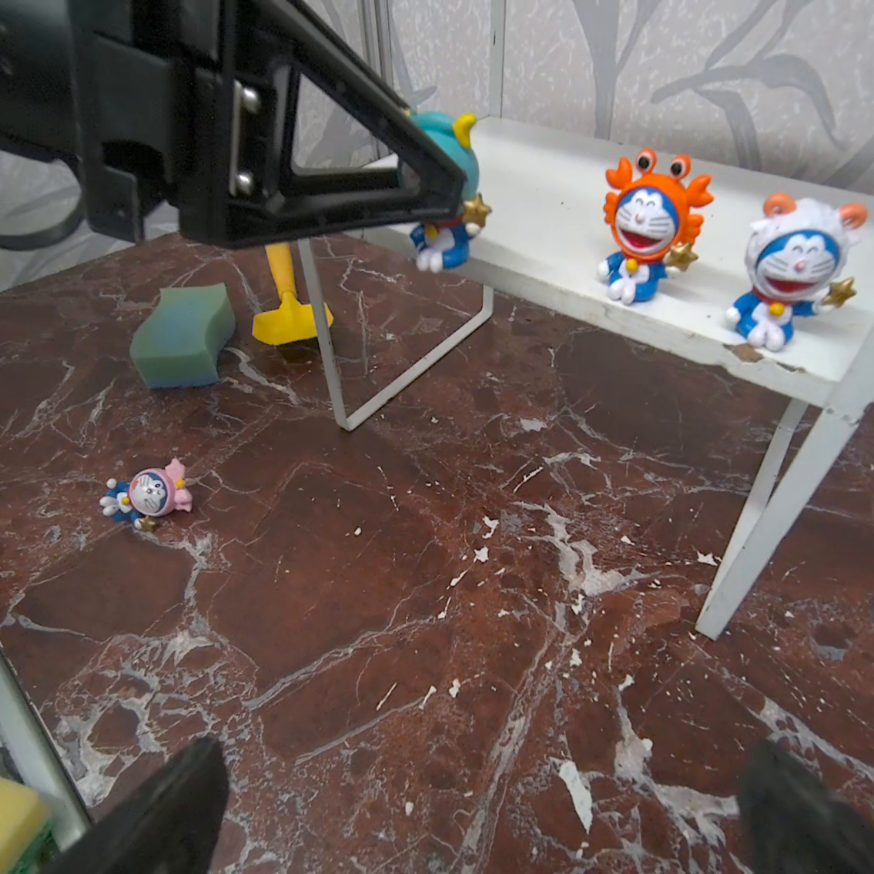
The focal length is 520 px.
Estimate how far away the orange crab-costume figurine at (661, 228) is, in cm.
19.2
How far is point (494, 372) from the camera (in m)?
0.461
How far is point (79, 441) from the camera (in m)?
0.400
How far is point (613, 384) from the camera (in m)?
0.450
